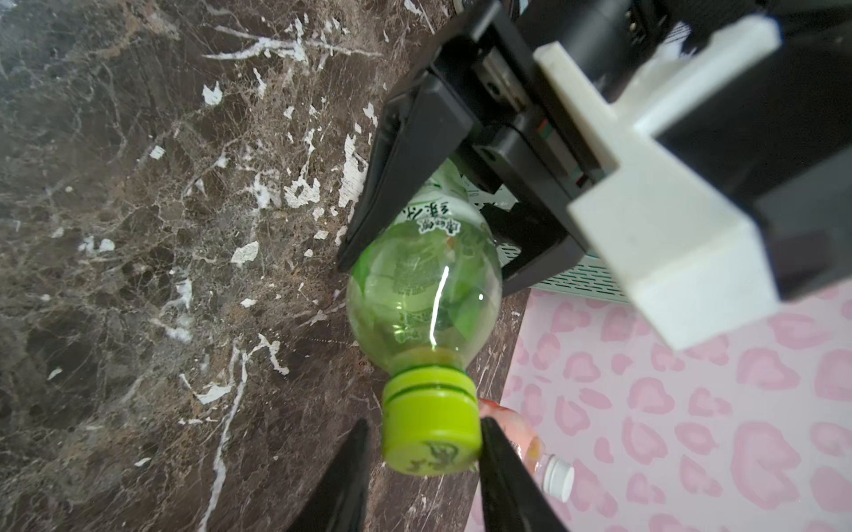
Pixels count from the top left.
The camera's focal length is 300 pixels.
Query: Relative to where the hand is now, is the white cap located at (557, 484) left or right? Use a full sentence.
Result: The white cap located at (557, 484) is positioned to the gripper's right.
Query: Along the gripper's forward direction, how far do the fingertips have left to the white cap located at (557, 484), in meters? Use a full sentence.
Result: The remaining forward travel before the fingers are even with the white cap located at (557, 484) is 0.095 m.
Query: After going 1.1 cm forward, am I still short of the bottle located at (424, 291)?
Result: yes
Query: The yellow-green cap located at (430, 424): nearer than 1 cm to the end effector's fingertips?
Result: no
